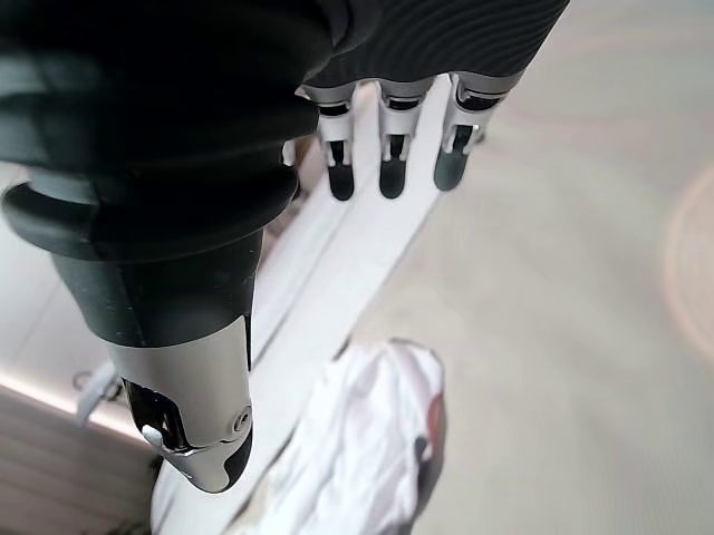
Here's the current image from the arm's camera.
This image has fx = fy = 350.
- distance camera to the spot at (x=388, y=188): 177 mm
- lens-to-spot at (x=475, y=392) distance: 339 mm
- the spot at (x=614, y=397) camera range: 257 mm
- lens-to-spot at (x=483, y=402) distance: 327 mm
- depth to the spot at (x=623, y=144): 372 mm
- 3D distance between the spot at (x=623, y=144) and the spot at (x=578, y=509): 357 mm
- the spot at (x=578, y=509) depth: 239 mm
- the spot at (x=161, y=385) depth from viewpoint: 76 mm
